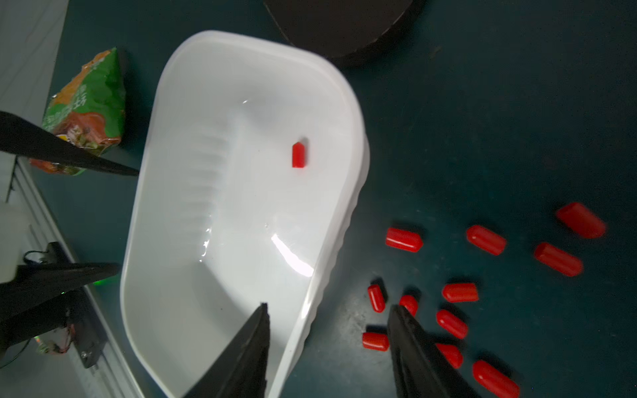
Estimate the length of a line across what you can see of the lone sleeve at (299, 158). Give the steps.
Real span ≈ 2.0 cm
Opposite edges: (299, 142), (299, 167)
Apparent span = 167 - 142 = 25 px
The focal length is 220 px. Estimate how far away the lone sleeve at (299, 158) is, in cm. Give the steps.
Distance = focal length × real span / apparent span = 220 × 2.0 / 25 = 17.6 cm
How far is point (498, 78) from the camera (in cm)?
14.1
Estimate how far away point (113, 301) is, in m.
0.320
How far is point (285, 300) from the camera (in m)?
0.202
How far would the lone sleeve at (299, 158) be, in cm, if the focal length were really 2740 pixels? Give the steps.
Distance = focal length × real span / apparent span = 2740 × 2.0 / 25 = 219.2 cm
